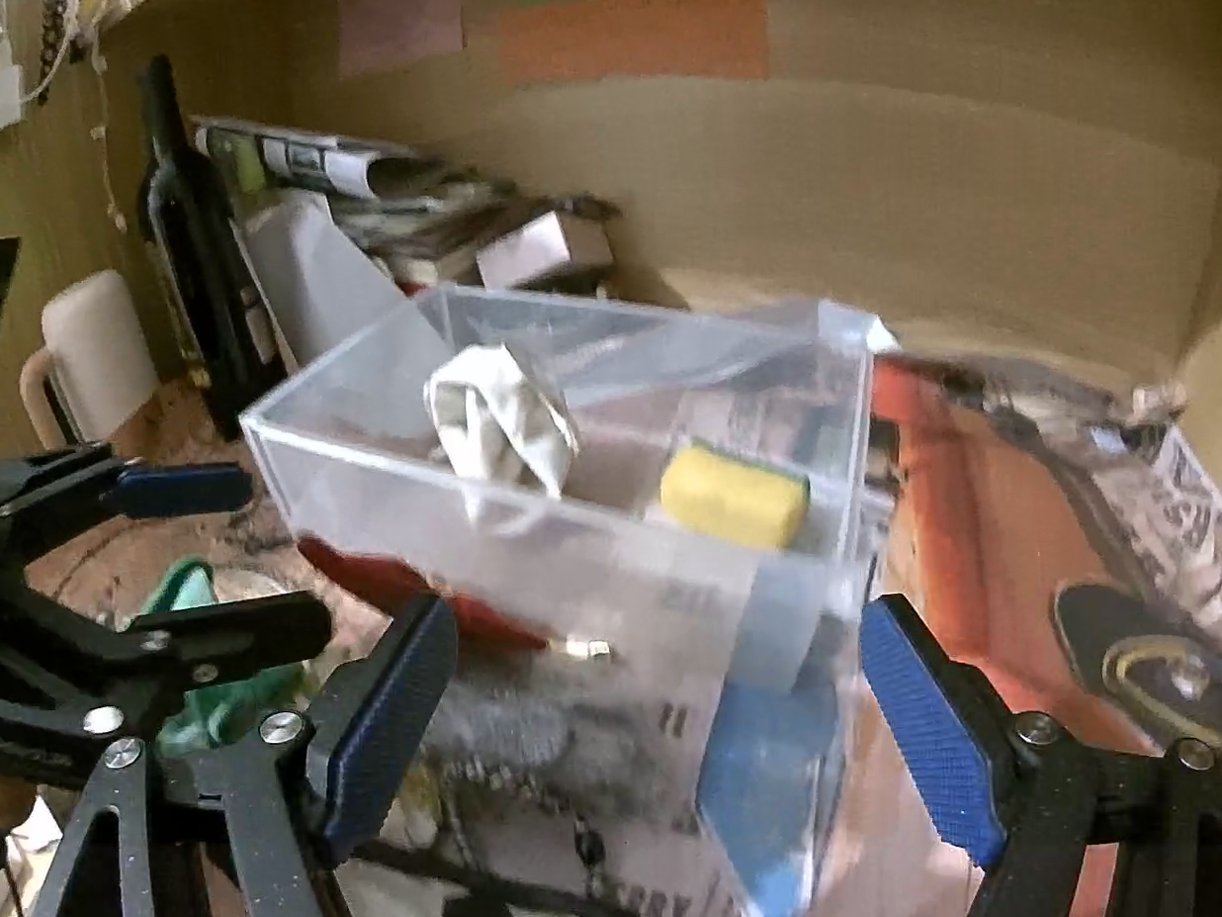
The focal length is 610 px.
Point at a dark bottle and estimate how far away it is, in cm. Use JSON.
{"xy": [187, 237], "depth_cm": 29.8}
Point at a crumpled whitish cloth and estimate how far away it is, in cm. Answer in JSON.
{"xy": [500, 425], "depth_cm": 26.9}
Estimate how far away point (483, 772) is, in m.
0.15
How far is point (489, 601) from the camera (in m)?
0.24
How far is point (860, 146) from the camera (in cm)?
33.9
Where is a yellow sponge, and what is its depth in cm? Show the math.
Pixel: (731, 495)
Edges: (661, 475), (801, 522)
Size in pixels = sqrt((801 - 661)^2 + (522 - 475)^2) = 148 px
Real size ≈ 6.6 cm
Depth = focal length * real size / size in pixels = 610 * 6.6 / 148 = 27.2 cm
